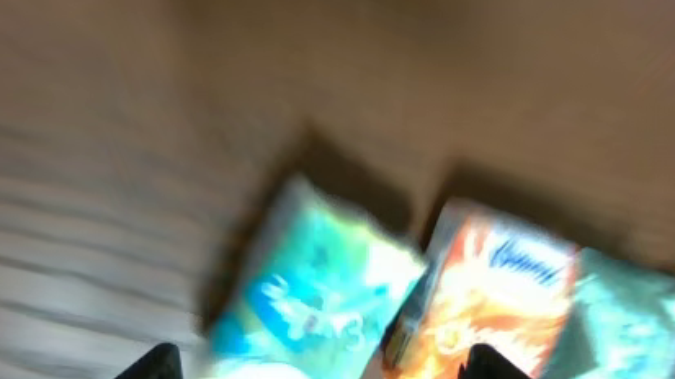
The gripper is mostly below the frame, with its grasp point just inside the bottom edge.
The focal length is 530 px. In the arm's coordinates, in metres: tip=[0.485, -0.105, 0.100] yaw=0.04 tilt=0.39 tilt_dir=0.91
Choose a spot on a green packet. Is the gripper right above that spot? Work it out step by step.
Green packet: pixel (330, 271)
Where the gripper would land: (250, 254)
Offset right in the picture ≈ 0.024 m
Offset up in the picture ≈ -0.004 m
Picture right, in the arm's axes = (cos(yaw), sin(yaw)) = (cos(0.04), sin(0.04)) = (0.999, 0.040)
Picture up, in the arm's axes = (-sin(yaw), cos(yaw)) = (-0.040, 0.999)
Move = offset right × picture right + offset up × picture up = 0.024 × (0.999, 0.040) + (-0.004) × (-0.040, 0.999) = (0.024, -0.003) m
Target = tip + move = (0.485, -0.105) + (0.024, -0.003) = (0.509, -0.108) m
Length of the move = √(0.024² + (-0.003)²) = 0.024 m
Lined up (within 0.02 m)? 0.024 ≥ 0.02, so no
